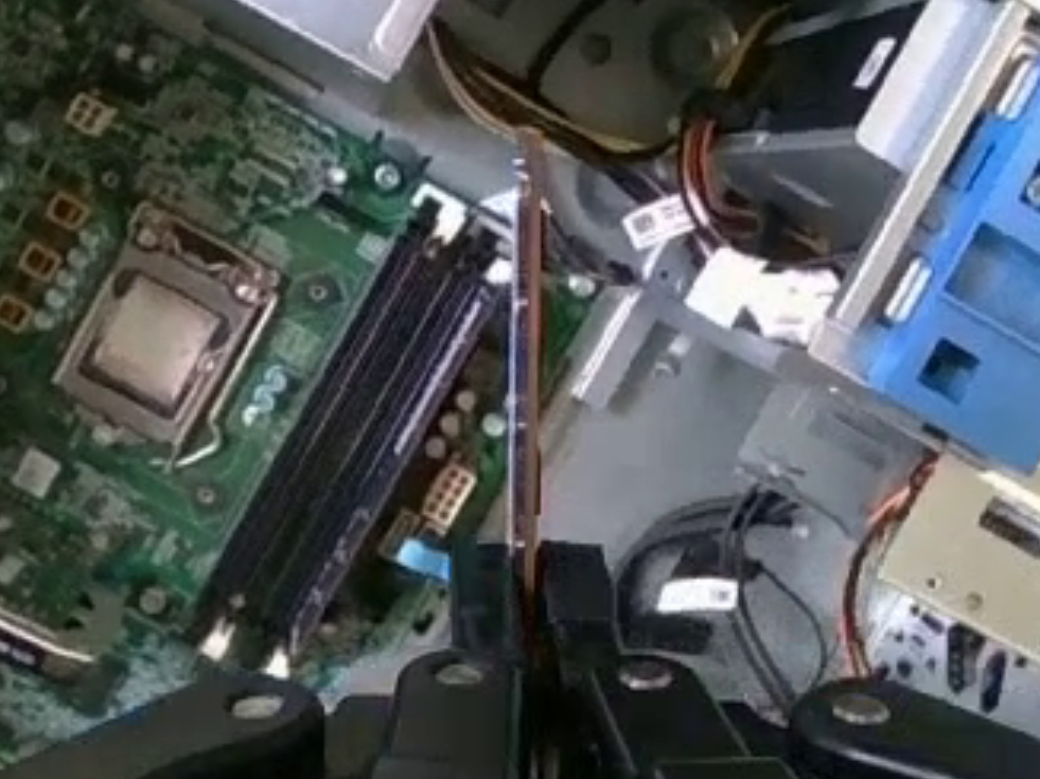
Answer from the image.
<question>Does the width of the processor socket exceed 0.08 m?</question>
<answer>No.</answer>
